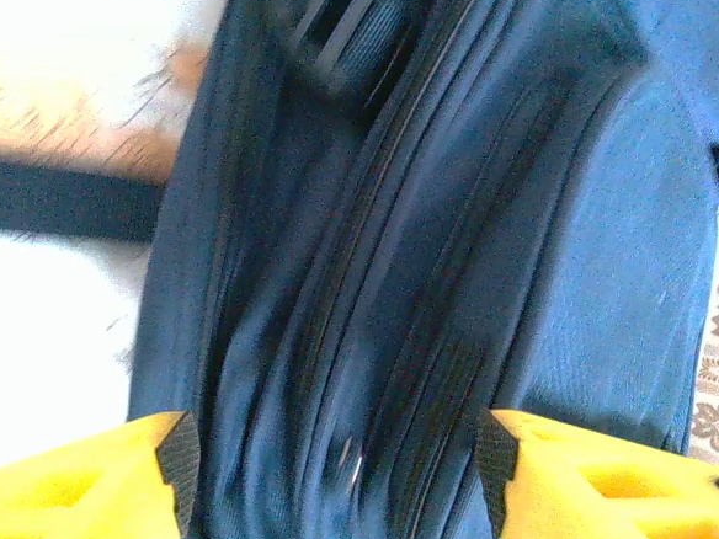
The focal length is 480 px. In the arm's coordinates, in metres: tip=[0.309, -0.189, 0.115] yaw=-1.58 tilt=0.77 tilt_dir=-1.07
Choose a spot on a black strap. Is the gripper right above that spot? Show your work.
Black strap: at (42, 196)
Where the gripper would land: (201, 359)
Gap right in the picture ~ -0.032 m
Gap up in the picture ~ 0.049 m
Picture right, in the arm's axes = (cos(yaw), sin(yaw)) = (cos(-1.58), sin(-1.58)) = (-0.009, -1.000)
Picture up, in the arm's axes = (-sin(yaw), cos(yaw)) = (1.000, -0.009)
Move = gap right * picture right + gap up * picture up = -0.032 * (-0.009, -1.000) + 0.049 * (1.000, -0.009) = (0.049, 0.032) m
Target = tip + move = (0.309, -0.189) + (0.049, 0.032) = (0.358, -0.157) m
Distance to move = sqrt(0.049**2 + 0.032**2) = 0.059 m
Lined up (within 0.02 m)? 0.059 >= 0.02, so no
